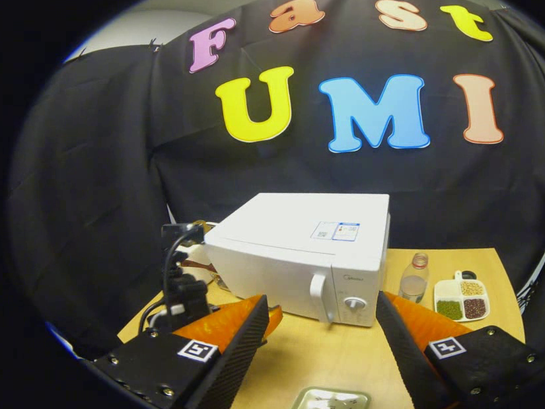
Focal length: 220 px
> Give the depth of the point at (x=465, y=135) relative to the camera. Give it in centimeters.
41.1 cm
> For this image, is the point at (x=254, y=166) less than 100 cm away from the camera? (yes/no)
Yes
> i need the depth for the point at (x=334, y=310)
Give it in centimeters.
37.6 cm
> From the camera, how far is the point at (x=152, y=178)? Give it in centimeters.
93.9 cm
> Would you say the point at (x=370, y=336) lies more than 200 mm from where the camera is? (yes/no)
Yes
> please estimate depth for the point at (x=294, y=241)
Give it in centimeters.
39.5 cm
